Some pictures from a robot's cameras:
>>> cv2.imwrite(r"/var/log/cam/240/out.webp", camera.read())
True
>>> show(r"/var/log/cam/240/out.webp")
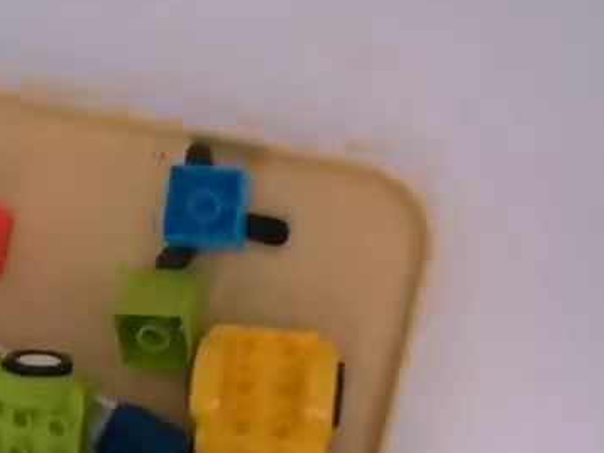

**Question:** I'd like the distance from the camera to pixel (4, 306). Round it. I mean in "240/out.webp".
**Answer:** 29 centimetres

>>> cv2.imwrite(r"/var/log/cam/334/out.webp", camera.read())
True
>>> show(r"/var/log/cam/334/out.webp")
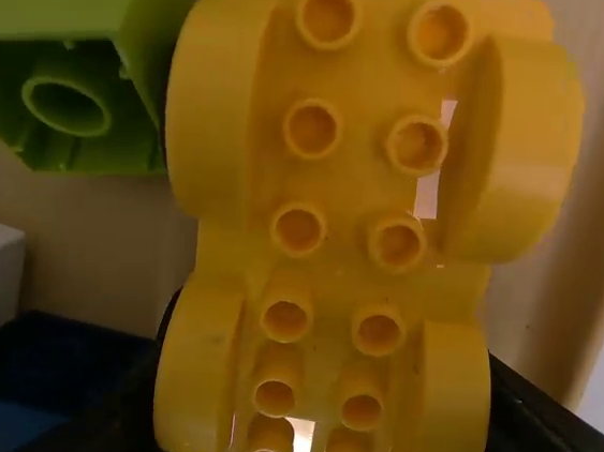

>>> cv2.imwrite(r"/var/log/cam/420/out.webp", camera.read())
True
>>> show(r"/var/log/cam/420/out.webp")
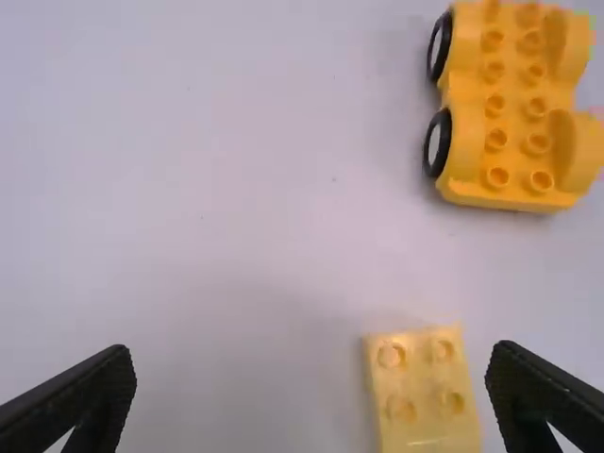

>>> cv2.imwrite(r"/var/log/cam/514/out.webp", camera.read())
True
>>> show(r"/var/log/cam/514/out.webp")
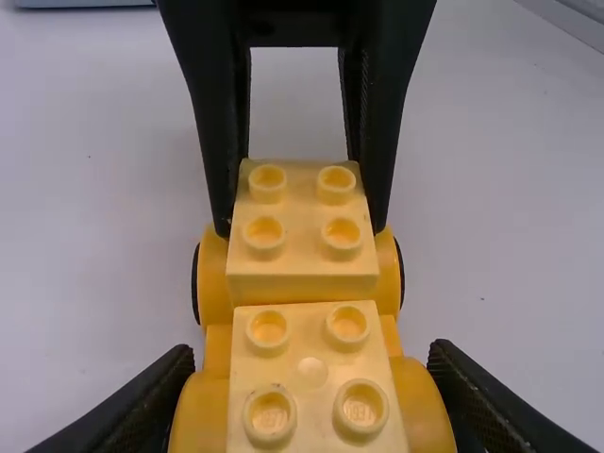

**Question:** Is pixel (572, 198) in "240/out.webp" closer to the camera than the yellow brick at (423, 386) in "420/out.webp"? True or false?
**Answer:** false

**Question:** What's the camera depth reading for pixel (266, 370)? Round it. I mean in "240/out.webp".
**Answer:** 26 centimetres

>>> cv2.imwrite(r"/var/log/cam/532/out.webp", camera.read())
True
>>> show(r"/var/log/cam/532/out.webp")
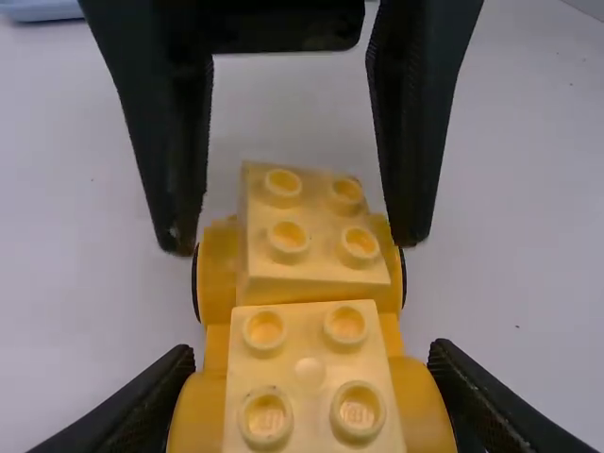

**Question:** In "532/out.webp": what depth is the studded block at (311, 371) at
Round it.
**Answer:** 7 centimetres

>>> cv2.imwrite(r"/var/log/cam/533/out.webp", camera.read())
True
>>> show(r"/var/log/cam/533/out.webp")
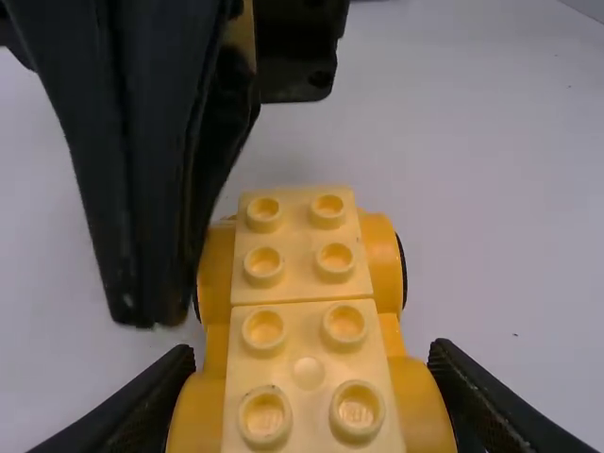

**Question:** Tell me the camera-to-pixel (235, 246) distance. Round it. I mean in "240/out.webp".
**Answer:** 28 centimetres

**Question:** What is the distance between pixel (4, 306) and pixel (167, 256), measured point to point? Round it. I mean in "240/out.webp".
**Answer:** 8 centimetres

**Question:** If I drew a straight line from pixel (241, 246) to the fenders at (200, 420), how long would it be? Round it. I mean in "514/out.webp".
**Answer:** 4 centimetres

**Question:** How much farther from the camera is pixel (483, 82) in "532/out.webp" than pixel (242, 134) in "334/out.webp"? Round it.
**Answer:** 17 centimetres

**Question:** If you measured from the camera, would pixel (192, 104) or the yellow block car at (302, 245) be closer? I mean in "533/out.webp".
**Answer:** pixel (192, 104)

